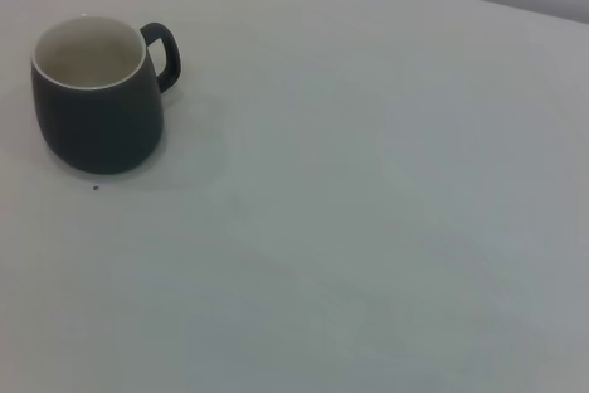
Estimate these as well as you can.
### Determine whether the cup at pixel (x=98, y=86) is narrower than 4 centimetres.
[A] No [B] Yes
[A] No

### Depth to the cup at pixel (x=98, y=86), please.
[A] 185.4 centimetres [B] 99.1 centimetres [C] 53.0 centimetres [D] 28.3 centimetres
[C] 53.0 centimetres

